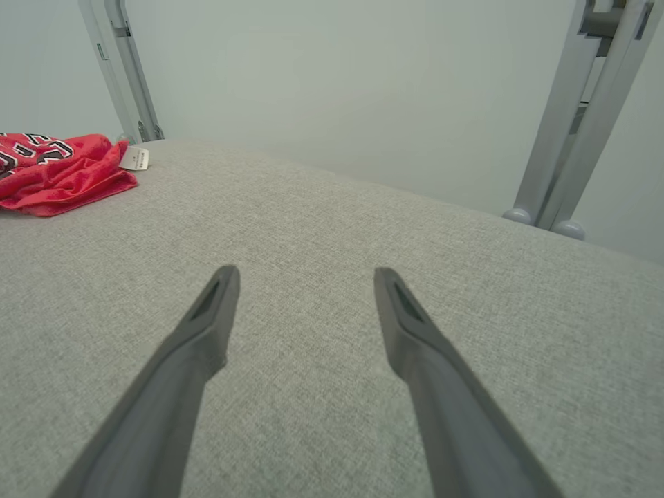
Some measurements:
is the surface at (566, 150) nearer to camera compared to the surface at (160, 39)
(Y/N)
Y
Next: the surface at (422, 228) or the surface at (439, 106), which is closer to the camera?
surface at (422, 228)
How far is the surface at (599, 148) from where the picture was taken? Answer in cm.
44.6
